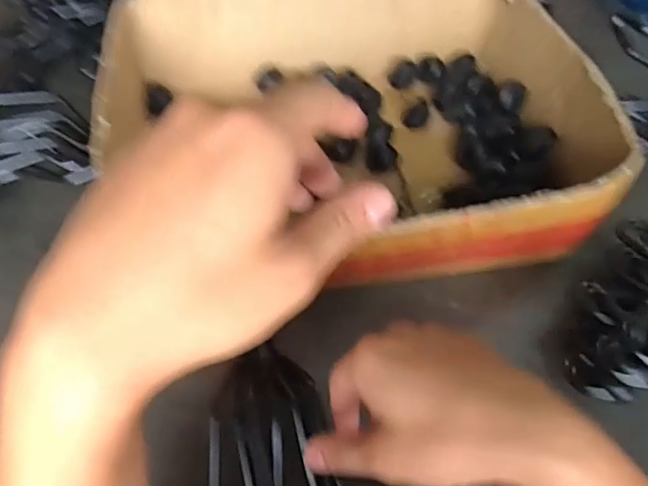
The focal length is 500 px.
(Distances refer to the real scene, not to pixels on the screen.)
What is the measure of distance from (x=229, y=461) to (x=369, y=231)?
0.216 m

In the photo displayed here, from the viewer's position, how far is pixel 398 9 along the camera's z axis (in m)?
0.586

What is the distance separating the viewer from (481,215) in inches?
15.46

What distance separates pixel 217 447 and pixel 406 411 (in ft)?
0.499

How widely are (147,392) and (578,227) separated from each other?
0.413 metres

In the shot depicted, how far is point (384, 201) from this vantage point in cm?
21.8

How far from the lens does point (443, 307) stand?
47.1 centimetres

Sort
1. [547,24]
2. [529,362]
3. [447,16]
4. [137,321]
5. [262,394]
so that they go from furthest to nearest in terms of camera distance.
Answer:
[447,16]
[547,24]
[529,362]
[262,394]
[137,321]

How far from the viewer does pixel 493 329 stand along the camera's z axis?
0.451 metres

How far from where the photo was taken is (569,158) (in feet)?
1.669

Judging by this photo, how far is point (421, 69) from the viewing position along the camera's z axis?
61.9cm

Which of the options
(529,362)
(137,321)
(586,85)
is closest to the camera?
(137,321)

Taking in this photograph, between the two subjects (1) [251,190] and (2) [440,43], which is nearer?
(1) [251,190]

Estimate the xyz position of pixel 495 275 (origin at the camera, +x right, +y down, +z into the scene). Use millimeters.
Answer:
(168, 32, 516)

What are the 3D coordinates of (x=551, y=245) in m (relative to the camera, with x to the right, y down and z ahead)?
(0.205, 0.002, 0.479)

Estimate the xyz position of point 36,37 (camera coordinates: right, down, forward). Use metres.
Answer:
(-0.375, -0.268, 0.629)

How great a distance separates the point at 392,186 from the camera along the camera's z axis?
1.779ft

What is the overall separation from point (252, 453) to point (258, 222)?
0.233 m

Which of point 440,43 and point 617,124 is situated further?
point 440,43

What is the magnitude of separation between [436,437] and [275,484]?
145mm

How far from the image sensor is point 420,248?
0.412 meters

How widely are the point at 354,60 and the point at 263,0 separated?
5.32 inches

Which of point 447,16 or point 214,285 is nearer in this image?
point 214,285
